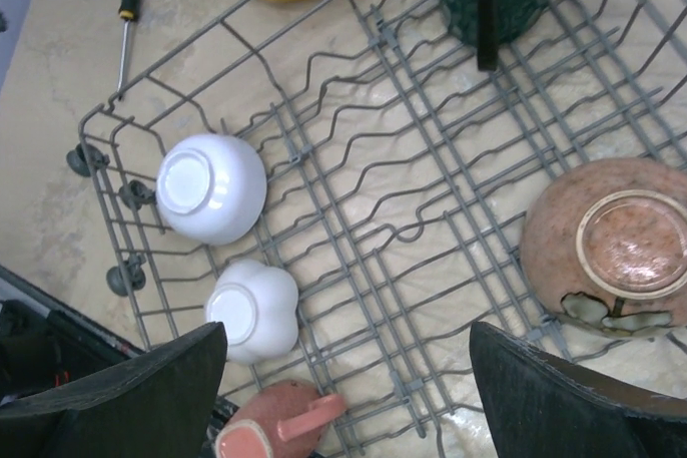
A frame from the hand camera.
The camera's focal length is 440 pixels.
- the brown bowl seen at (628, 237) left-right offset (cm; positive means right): 17.1
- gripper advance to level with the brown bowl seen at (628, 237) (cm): 10.1
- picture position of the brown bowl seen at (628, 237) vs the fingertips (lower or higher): higher
